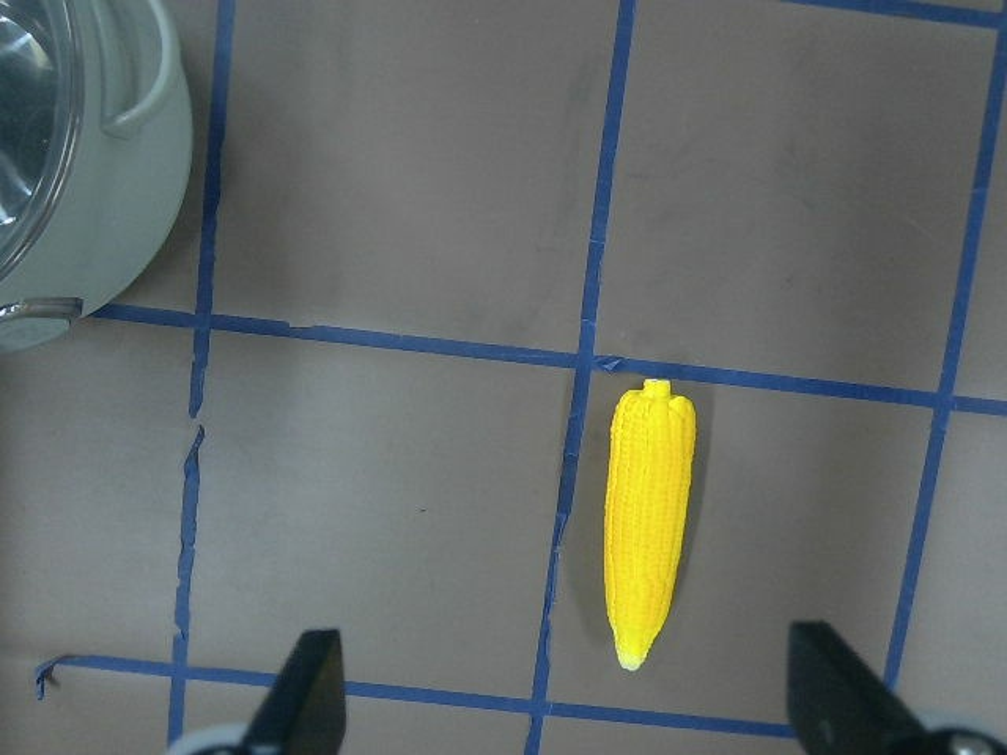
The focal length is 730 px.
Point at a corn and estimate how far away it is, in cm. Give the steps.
Location: (655, 420)
Opposite edges: (635, 669), (657, 380)
Apparent size = √((657 − 635)² + (669 − 380)²) = 290 px
True size ≈ 18.5 cm
Depth = focal length × true size ÷ apparent size = 730 × 18.5 ÷ 290 = 46.6 cm
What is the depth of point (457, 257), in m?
0.46
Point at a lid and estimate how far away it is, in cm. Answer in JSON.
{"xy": [40, 63], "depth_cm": 39.8}
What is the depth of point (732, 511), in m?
0.48
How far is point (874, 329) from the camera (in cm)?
46.5
